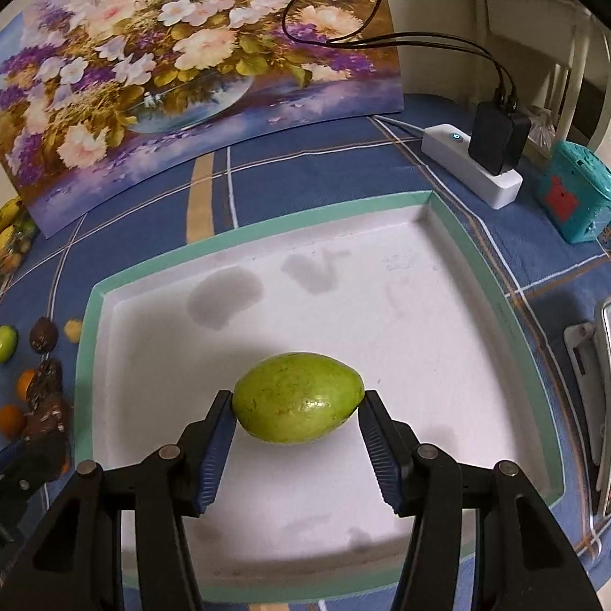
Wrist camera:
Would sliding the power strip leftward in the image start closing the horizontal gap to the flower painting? yes
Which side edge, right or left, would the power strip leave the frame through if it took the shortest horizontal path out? right
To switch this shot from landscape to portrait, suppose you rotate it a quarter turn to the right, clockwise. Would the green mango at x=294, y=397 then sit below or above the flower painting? below
